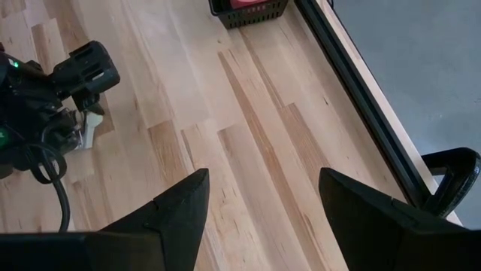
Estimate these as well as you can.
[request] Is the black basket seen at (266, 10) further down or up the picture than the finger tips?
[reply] Up.
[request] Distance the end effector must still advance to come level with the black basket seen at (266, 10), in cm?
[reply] 28.3 centimetres.
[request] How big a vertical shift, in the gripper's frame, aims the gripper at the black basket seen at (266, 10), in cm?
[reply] Up 10.0 centimetres.
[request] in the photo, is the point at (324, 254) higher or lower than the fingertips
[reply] Lower.
